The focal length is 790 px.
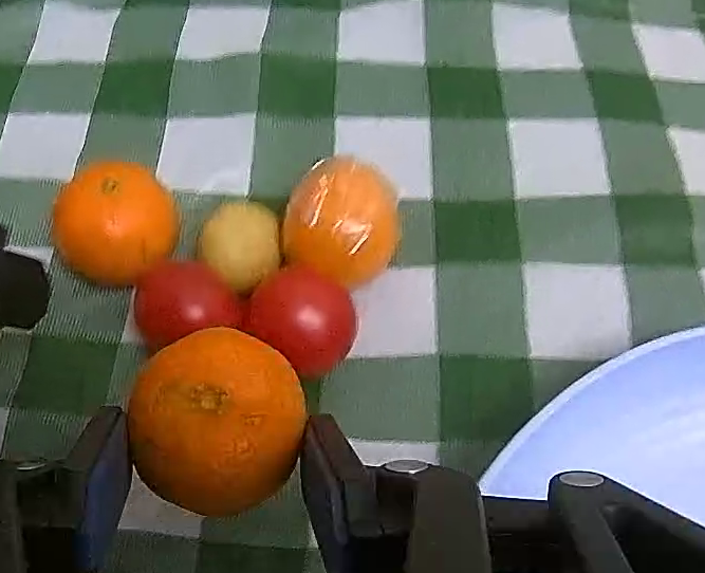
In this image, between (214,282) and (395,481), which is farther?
(214,282)

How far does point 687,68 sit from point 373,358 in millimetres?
178

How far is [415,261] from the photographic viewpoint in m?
0.25

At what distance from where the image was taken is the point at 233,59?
28.6 centimetres

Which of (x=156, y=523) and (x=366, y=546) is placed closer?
(x=366, y=546)

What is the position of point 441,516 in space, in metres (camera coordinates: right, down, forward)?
(0.011, 0.026, 0.087)

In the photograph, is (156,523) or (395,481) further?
(156,523)

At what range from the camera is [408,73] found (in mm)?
284

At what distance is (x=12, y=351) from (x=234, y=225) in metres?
0.08

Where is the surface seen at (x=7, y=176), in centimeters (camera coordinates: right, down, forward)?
(-12.0, -3.8, 25.6)

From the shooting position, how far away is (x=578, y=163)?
26.3cm

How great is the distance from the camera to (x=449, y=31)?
0.30 m

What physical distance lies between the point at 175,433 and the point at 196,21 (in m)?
0.21

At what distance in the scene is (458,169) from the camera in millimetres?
263

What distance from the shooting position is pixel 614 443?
0.20 m

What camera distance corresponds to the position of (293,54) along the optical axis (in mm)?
287

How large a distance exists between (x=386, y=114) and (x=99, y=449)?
0.19 m
